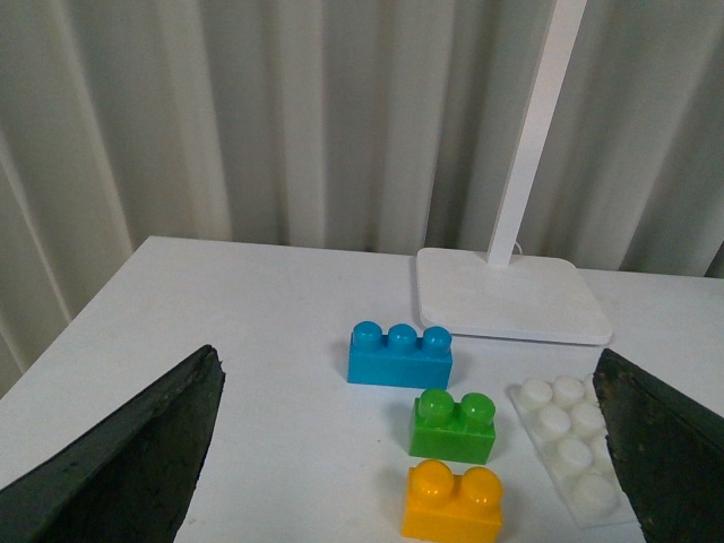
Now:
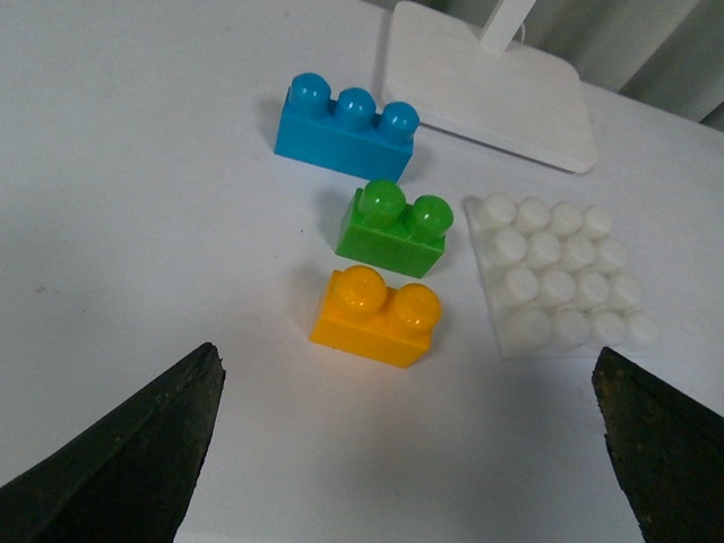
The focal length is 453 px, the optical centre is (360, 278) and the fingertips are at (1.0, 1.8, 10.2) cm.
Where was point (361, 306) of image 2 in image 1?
[435, 494]
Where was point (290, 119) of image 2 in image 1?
[355, 356]
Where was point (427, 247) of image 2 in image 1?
[481, 435]
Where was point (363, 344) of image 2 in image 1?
[445, 529]
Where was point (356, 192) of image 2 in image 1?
[415, 401]
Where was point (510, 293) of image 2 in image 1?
[566, 463]
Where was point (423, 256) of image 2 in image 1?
[481, 443]
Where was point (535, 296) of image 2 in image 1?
[590, 463]
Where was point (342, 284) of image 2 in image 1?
[417, 478]
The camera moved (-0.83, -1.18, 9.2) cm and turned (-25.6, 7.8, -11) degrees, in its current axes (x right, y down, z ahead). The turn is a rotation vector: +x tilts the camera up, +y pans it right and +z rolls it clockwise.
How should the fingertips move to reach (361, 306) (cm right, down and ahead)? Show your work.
Match in image 1: (435, 494)
Lens distortion: small
With the camera's turn undone = (435, 494) rotated by (25.6, -7.8, 11) degrees = (348, 281)
Parallax in y = 281 - 306 = -25 px
Pixels from centre = 281 - 278 = 3 px
Depth = (focal length · move down - pixels from centre · move ahead) / parallax = (453 · (-1.18) - 3 · 9.2) / (-25) = (-534.54 - 27.6) / (-25) = -562.14 / (-25) = 22.5 cm
Right of the camera = (x - centre x) · depth / focal length = (361 - 360) · 22.5 / 453 = 0.0 cm
Down from the camera = (y - centre y) · depth / focal length = (306 - 278) · 22.5 / 453 = 1.4 cm
Offset = (right, down, depth) - fingertips = (0.0, 1.4, 22.5) - (1.0, 1.8, 10.2) = (-1.0, -0.4, 12.3) cm
Is that point where the fingertips would close? no
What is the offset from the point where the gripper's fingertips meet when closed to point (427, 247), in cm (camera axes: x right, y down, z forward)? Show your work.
Match in image 1: (481, 435)
Lens distortion: small
With the camera's turn undone = (481, 435) rotated by (25.6, -7.8, 11) degrees = (401, 239)
Parallax in x = 401 - 427 = -26 px
Pixels from centre = 401 - 360 = 41 px
Depth = (focal length · move right - pixels from centre · move ahead) / parallax = (453 · (-0.83) - 41 · 9.2) / (-26) = (-375.99 - 377.2) / (-26) = -753.19 / (-26) = 29.0 cm
Right of the camera = (x - centre x) · depth / focal length = (427 - 360) · 29.0 / 453 = 4.3 cm
Down from the camera = (y - centre y) · depth / focal length = (247 - 278) · 29.0 / 453 = -2.0 cm
Offset = (right, down, depth) - fingertips = (4.3, -2.0, 29.0) - (1.0, 1.8, 10.2) = (3.3, -3.8, 18.8) cm
Is that point where the fingertips would close? no
